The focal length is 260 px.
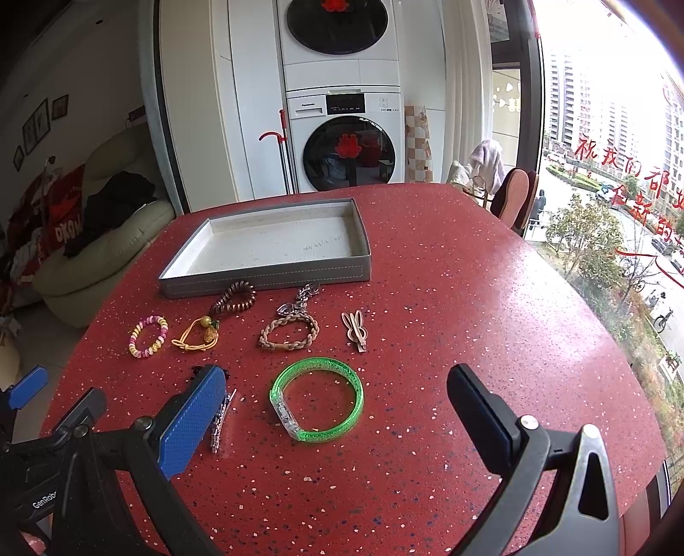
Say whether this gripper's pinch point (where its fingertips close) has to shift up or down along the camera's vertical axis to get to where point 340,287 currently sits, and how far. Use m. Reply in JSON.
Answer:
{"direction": "up", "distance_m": 0.043}

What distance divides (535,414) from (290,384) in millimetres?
220

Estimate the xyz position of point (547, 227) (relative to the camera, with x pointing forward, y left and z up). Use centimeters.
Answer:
(195.7, -214.7, 65.3)

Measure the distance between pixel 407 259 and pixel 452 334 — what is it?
138 mm

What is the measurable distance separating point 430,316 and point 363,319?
72 millimetres

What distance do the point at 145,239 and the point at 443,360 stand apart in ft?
3.604

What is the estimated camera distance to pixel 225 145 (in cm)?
92.4

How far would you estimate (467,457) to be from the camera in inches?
5.78

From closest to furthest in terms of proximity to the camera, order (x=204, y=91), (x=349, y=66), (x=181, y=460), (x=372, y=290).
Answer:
(x=181, y=460), (x=372, y=290), (x=204, y=91), (x=349, y=66)

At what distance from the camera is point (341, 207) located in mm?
463

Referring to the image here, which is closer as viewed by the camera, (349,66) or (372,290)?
(372,290)

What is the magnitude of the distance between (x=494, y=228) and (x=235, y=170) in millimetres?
1086

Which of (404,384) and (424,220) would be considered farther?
(424,220)

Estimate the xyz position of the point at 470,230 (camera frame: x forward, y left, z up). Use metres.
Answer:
(0.409, -0.237, 0.109)

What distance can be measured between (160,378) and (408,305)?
0.912 ft

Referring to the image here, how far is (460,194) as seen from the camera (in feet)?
1.820

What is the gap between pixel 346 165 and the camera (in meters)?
1.281

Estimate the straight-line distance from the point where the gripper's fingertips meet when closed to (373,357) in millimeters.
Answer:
110

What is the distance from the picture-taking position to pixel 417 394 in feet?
0.646

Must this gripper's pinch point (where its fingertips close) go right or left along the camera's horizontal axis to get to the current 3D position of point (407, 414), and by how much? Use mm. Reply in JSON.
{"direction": "right", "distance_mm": 55}

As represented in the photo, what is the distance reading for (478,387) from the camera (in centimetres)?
8.0

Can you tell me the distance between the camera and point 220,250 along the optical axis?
412 millimetres

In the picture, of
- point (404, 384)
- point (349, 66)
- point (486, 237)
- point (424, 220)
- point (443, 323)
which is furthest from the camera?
point (349, 66)

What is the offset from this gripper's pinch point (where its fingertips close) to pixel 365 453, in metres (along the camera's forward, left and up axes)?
(0.033, -0.021, -0.079)

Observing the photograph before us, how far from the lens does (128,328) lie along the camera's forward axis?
0.286 meters

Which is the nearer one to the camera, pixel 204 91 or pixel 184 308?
pixel 184 308

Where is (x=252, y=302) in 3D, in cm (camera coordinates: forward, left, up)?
(29.8, 9.7, -1.2)
